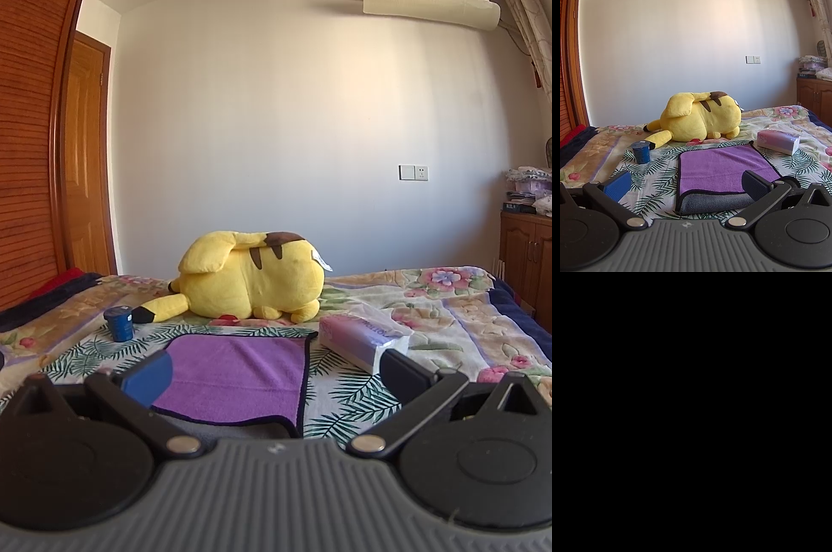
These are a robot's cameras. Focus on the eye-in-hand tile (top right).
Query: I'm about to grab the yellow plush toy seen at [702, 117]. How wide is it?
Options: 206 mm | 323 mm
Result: 206 mm
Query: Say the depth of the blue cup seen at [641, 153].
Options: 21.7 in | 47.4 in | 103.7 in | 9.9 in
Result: 21.7 in
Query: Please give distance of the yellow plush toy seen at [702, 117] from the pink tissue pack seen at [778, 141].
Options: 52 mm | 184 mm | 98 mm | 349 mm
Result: 349 mm
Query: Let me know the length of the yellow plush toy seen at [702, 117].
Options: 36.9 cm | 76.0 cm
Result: 36.9 cm
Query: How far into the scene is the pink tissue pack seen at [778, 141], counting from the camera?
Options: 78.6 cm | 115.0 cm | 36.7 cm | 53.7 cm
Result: 53.7 cm
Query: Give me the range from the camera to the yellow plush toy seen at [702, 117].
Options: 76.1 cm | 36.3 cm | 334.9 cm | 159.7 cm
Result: 76.1 cm
